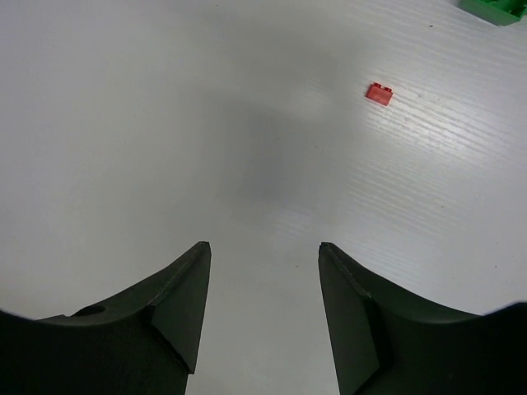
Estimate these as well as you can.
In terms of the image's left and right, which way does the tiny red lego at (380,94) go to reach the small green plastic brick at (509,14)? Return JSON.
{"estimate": "right"}

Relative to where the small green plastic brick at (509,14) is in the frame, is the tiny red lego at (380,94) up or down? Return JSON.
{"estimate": "down"}

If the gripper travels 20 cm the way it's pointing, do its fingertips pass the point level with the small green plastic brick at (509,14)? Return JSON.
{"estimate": true}

